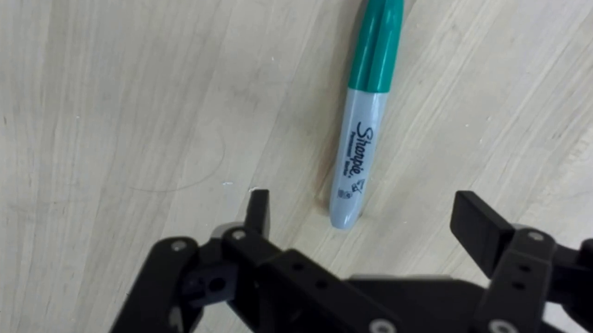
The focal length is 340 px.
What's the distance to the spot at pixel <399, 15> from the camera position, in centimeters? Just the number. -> 15.9
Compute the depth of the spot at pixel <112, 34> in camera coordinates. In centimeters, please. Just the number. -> 17.9
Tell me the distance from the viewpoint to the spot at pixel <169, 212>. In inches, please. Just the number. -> 8.6
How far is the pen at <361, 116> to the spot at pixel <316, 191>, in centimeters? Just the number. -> 5.9
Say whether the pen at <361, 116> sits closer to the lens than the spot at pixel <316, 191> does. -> Yep.
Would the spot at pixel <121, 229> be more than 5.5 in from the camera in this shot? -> Yep.
